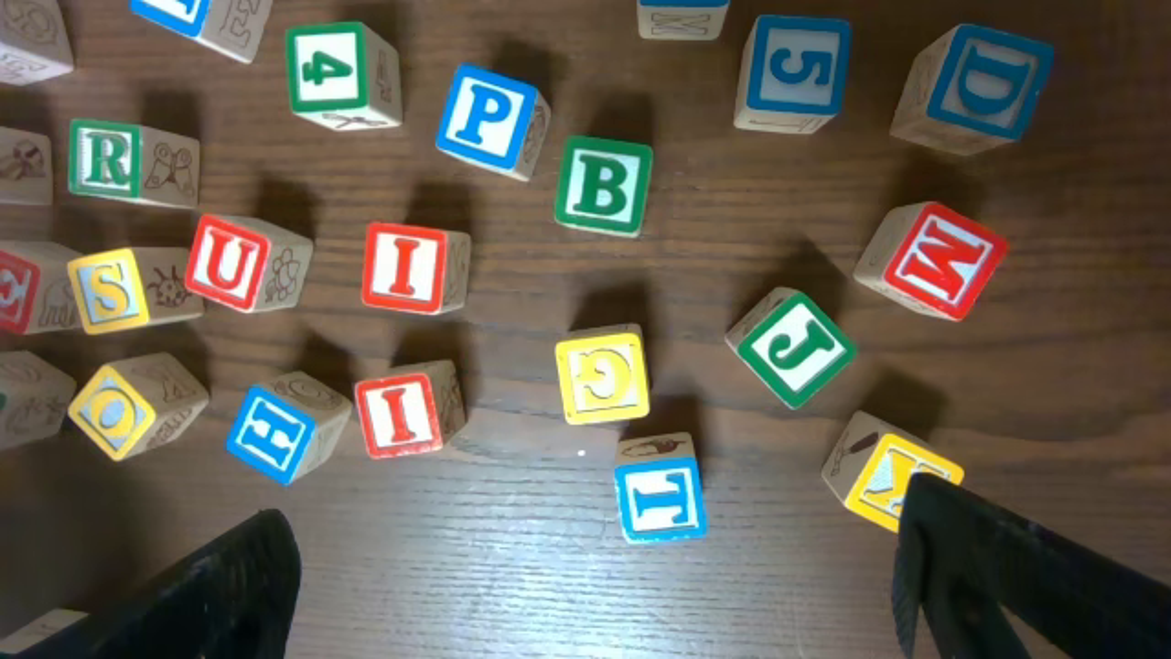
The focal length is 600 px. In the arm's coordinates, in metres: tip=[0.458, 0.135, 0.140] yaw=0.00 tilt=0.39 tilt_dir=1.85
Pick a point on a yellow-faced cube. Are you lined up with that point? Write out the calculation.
Yellow-faced cube: pixel (599, 354)
Going straight down, the gripper lands at: (618, 407)
Gap right in the image ≈ -0.007 m
Gap up in the image ≈ 0.019 m
Image right, in the arm's axes = (cos(yaw), sin(yaw)) = (cos(0.00), sin(0.00)) = (1.000, 0.000)
Image up, in the arm's axes = (-sin(yaw), cos(yaw)) = (0.000, 1.000)
Move = gap right × image right + gap up × image up = -0.007 × (1.000, 0.000) + 0.019 × (0.000, 1.000) = (-0.007, 0.019) m
Goal = tip + move = (0.458, 0.135) + (-0.007, 0.019) = (0.451, 0.154) m
Length of the move = √((-0.007)² + 0.019²) = 0.02025 m
Lined up (within 0.02 m)? 0.02025 ≥ 0.02, so no
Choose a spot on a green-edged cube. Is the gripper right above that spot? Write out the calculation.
Green-edged cube: pixel (604, 185)
Going straight down, the gripper lands at: (618, 407)
Gap right in the image ≈ -0.005 m
Gap up in the image ≈ 0.077 m
Image right, in the arm's axes = (cos(yaw), sin(yaw)) = (cos(0.00), sin(0.00)) = (1.000, 0.000)
Image up, in the arm's axes = (-sin(yaw), cos(yaw)) = (0.000, 1.000)
Move = gap right × image right + gap up × image up = -0.005 × (1.000, 0.000) + 0.077 × (0.000, 1.000) = (-0.005, 0.077) m
Goal = tip + move = (0.458, 0.135) + (-0.005, 0.077) = (0.453, 0.212) m
Length of the move = √((-0.005)² + 0.077²) = 0.077 m
Lined up (within 0.02 m)? 0.077 ≥ 0.02, so no
